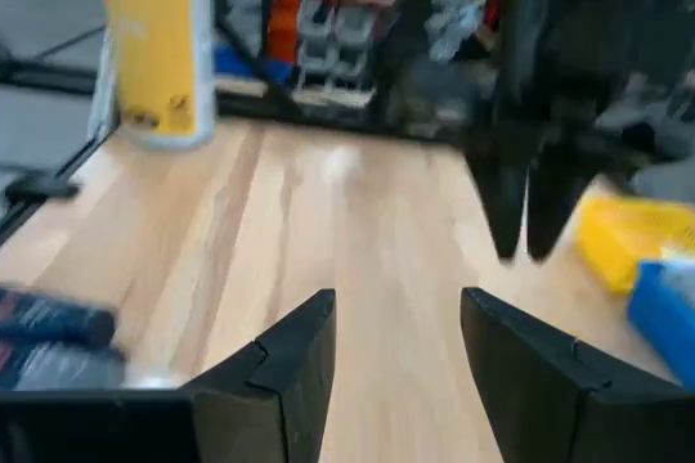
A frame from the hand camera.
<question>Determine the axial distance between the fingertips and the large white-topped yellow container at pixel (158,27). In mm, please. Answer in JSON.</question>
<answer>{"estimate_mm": 377}</answer>
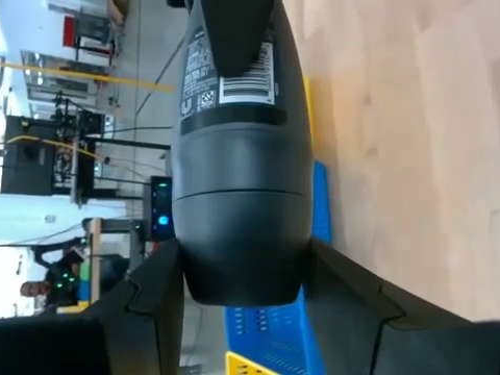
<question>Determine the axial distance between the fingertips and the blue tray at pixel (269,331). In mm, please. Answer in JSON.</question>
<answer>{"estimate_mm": 242}</answer>
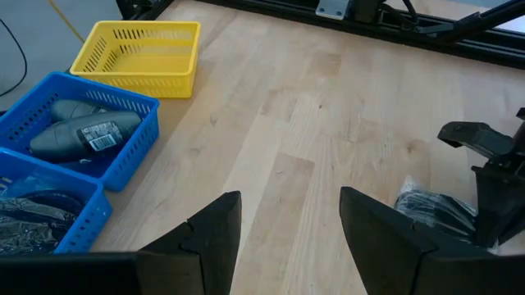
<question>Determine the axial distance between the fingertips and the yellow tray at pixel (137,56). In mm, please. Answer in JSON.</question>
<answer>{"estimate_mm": 349}</answer>
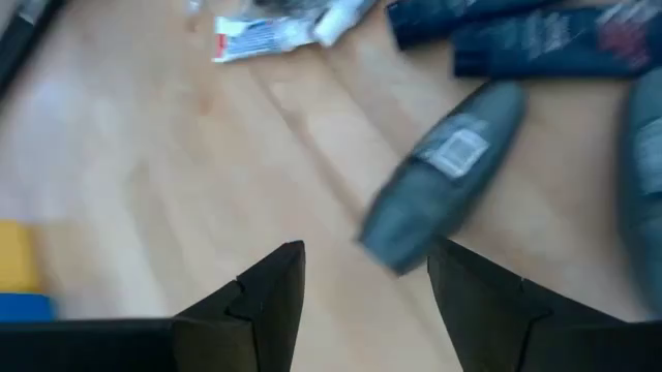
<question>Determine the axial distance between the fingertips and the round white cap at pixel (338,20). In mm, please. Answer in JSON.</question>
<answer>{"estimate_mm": 149}</answer>
